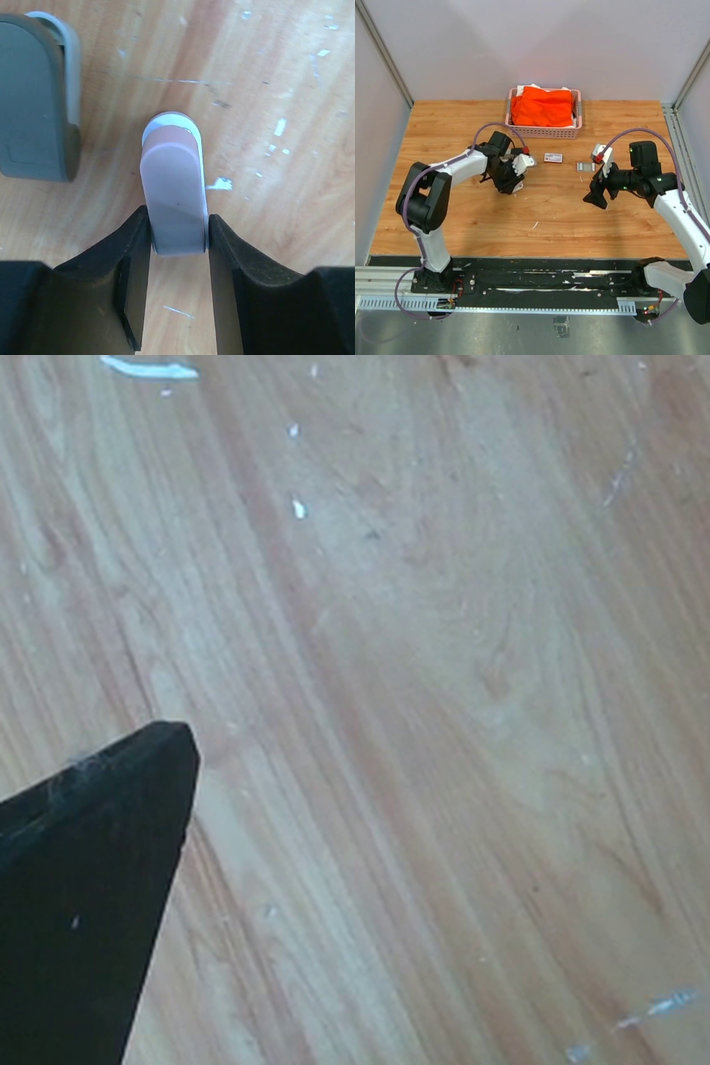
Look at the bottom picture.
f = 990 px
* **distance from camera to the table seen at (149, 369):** 333 millimetres
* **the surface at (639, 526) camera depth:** 301 millimetres
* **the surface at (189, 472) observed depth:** 329 millimetres
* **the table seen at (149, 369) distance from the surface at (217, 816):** 150 millimetres
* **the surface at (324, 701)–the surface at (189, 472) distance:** 88 millimetres
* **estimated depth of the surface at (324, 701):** 319 millimetres
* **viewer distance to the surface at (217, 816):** 324 millimetres
